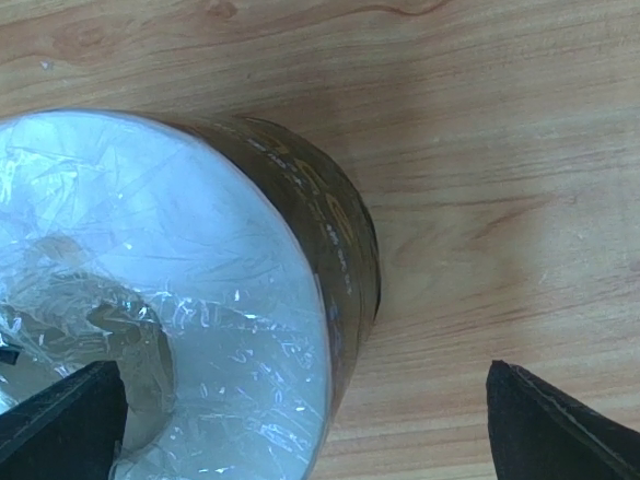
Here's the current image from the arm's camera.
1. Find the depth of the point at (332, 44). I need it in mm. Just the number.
220
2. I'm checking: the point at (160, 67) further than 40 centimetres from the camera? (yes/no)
no
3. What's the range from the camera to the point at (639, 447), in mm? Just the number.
95
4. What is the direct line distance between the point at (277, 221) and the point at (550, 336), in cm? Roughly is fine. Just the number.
13
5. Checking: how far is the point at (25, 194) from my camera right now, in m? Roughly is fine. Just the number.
0.13
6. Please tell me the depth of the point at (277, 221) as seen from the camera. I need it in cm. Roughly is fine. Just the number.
13
